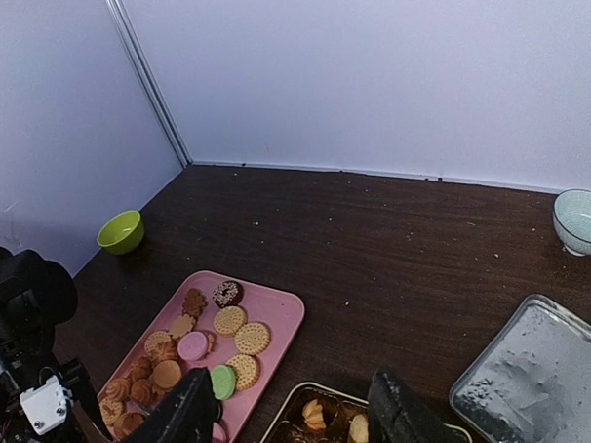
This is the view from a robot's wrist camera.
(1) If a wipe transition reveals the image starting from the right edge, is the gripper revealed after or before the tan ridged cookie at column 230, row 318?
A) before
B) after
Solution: A
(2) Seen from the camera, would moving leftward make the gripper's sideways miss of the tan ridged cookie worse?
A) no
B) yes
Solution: A
